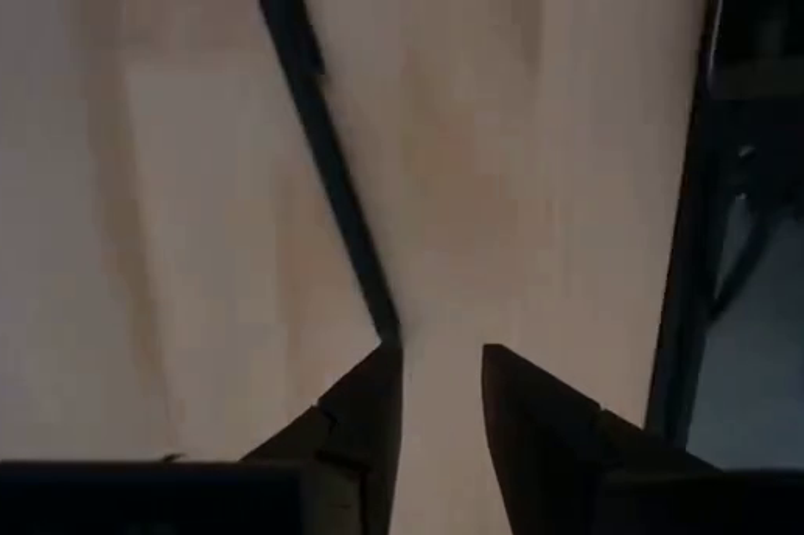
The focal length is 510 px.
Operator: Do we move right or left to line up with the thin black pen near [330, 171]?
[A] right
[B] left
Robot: [B] left
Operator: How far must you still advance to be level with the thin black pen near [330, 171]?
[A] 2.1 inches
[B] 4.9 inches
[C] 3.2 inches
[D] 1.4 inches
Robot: [C] 3.2 inches
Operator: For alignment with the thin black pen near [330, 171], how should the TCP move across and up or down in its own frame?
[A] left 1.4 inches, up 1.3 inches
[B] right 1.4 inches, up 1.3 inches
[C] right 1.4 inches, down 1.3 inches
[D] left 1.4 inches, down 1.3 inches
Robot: [A] left 1.4 inches, up 1.3 inches
